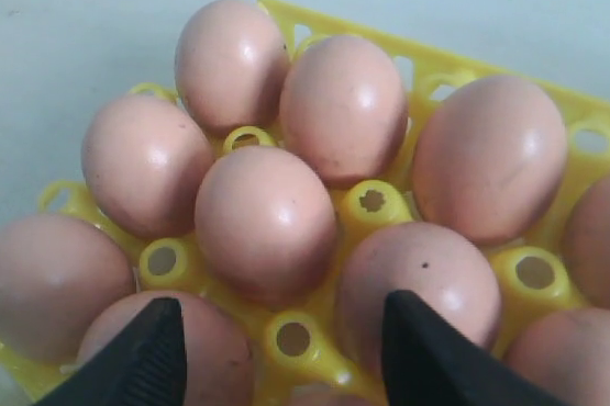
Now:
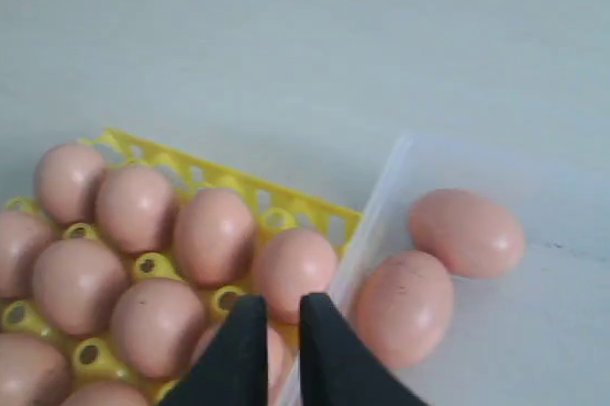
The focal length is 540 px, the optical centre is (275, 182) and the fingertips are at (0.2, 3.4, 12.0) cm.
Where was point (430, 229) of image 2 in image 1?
out of view
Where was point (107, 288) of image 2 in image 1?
[316, 231]
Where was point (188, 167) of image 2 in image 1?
[392, 56]
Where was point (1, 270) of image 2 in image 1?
[142, 186]
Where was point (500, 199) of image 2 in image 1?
out of view
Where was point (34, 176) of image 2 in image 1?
[179, 48]
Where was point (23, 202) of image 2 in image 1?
[156, 91]
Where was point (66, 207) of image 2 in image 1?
[229, 102]
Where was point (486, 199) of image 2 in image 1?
out of view
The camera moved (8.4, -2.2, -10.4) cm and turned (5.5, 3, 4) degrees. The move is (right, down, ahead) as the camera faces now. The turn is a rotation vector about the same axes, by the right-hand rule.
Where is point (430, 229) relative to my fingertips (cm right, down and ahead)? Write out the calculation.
Match in image 1: out of view, so can't triangulate
Depth ≈ 27.2 cm
Right of the camera = (x - centre x) × depth / focal length = (430 - 275) × 27.2 / 540 = 7.8 cm
Down from the camera = (y - centre y) × depth / focal length = (229 - 182) × 27.2 / 540 = 2.4 cm
Offset = (right, down, depth) - fingertips = (7.8, 2.4, 27.2) - (0.2, 3.4, 12.0) = (7.6, -1.0, 15.2) cm
Is that point where the fingertips would close? no
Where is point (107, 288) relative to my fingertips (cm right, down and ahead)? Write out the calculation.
Match in image 1: (316, 231)
Lens distortion: small
Corrected for the turn = (316, 231) rotated by (-5.5, -3, -4) degrees = (293, 282)
Shift in x = 293 - 107 = 186 px
Pixels from centre = 293 - 275 = 18 px
Depth = (focal length × move right - pixels from centre × move ahead) / shift = (540 × 8.4 - 18 × (-10.4)) / 186 = (4536 - (-187.2)) / 186 = 4723.2 / 186 = 25.4 cm
Right of the camera = (x - centre x) × depth / focal length = (107 - 275) × 25.4 / 540 = -7.9 cm
Down from the camera = (y - centre y) × depth / focal length = (288 - 182) × 25.4 / 540 = 5.0 cm
Offset = (right, down, depth) - fingertips = (-7.9, 5.0, 25.4) - (0.2, 3.4, 12.0) = (-8.1, 1.6, 13.4) cm
Is that point where the fingertips would close? no
